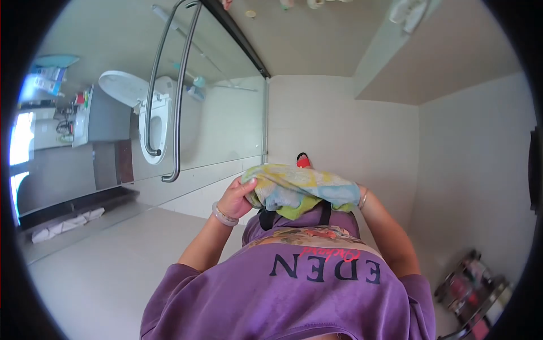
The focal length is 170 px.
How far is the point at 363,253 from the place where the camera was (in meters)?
0.181

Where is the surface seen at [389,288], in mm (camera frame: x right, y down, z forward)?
(135, 141, 137)

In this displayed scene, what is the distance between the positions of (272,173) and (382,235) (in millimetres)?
282

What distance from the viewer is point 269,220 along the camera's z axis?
38.6cm

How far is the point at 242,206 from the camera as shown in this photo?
1.163ft

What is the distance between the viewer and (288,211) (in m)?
0.349

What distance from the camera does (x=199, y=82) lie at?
1047mm

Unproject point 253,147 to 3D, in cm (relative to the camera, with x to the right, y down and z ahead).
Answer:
(-16.2, -15.8, 122.2)

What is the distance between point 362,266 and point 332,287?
4.5cm

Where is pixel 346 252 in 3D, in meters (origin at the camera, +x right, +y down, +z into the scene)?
(0.087, 0.102, 0.186)

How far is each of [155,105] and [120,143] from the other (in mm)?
1123

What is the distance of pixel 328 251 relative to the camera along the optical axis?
19.0 cm

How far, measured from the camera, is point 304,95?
1.119 meters

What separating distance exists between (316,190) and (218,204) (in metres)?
0.207

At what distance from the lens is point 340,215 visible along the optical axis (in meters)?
0.387

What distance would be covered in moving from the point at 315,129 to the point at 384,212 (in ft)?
2.958

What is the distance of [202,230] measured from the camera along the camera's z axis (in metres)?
0.339
